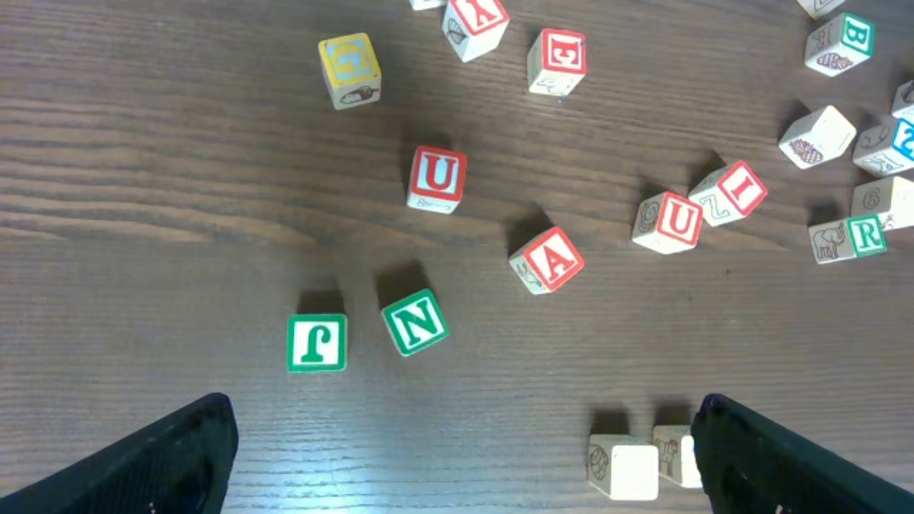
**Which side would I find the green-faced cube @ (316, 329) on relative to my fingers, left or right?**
Left

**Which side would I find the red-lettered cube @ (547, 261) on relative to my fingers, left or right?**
Right

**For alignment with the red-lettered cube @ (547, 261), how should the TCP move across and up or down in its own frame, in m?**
0.052 m right, 0.052 m down

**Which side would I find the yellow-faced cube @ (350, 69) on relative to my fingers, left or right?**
Left

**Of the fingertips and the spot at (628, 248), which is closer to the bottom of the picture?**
The fingertips

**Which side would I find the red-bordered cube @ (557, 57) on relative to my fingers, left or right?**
Right

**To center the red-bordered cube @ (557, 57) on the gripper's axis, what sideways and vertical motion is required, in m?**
0.063 m right, 0.057 m up

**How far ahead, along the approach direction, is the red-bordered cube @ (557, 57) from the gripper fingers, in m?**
0.255 m

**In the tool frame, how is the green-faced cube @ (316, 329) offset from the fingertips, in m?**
0.076 m left, 0.070 m down, 0.133 m forward

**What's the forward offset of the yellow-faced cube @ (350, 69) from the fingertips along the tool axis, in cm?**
22.0 cm

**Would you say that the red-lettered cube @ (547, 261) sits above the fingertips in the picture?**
Yes

